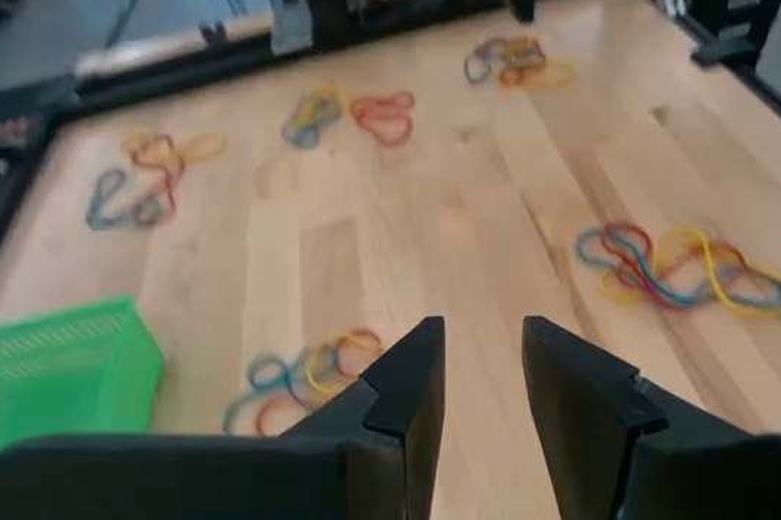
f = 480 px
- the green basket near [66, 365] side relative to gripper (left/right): Left.
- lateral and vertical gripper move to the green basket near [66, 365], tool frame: 11 in to the left and 5 in down.
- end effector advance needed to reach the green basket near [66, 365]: 8 in.
